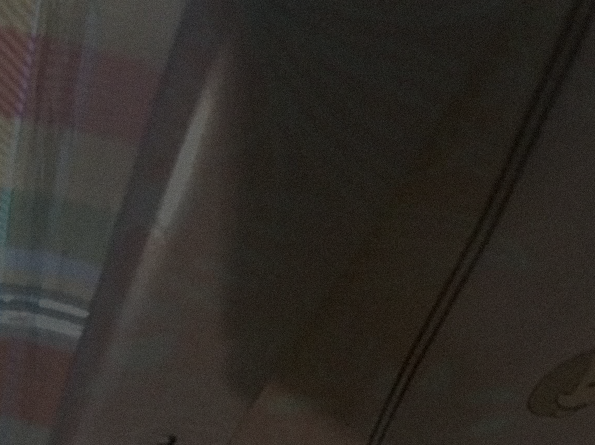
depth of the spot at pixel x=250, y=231 0.064 m
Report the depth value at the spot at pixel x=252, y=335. 0.073 m
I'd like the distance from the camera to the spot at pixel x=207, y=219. 0.063 m
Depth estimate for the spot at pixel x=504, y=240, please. 0.069 m
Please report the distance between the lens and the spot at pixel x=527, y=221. 0.068 m
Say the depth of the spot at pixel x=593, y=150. 0.064 m
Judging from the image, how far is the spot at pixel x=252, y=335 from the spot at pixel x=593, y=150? 0.033 m
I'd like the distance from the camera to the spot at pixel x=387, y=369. 0.081 m
